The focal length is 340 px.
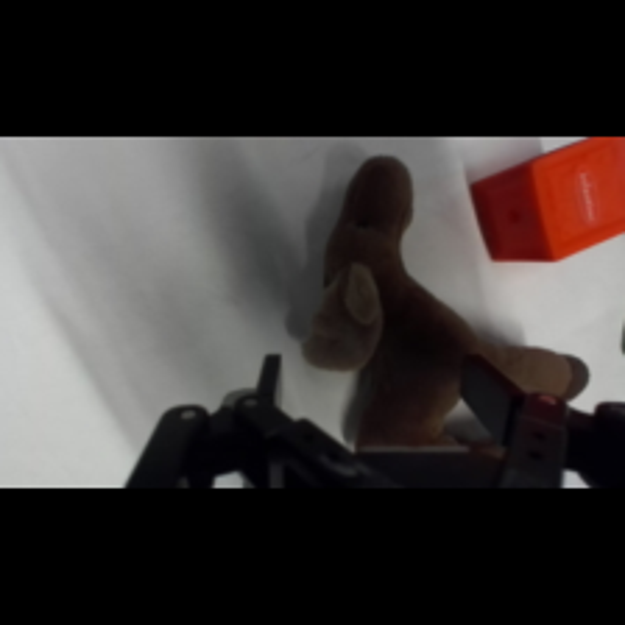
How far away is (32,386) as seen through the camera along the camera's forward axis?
0.209 metres

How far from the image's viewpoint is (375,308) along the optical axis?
6.61 inches

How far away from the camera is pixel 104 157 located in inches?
7.68

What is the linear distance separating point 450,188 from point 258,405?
193mm

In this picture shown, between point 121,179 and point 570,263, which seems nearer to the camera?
point 121,179

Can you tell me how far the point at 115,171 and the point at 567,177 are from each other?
249 mm

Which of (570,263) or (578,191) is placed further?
(570,263)

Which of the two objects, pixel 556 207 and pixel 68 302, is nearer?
pixel 556 207

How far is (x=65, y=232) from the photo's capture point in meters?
0.199

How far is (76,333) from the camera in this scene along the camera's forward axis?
208mm

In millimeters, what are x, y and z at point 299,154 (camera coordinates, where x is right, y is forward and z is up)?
(-8, 207, 99)

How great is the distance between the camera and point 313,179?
210mm

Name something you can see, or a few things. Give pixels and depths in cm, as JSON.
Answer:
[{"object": "deer", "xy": [397, 327], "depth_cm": 18.5}, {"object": "red-orange block", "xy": [551, 202], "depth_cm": 17.7}]

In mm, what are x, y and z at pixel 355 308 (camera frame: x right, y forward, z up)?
(21, 168, 4)

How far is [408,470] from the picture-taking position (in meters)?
0.082

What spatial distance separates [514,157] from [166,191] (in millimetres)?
223

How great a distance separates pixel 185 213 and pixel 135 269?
46mm

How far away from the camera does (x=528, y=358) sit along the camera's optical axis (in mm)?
188
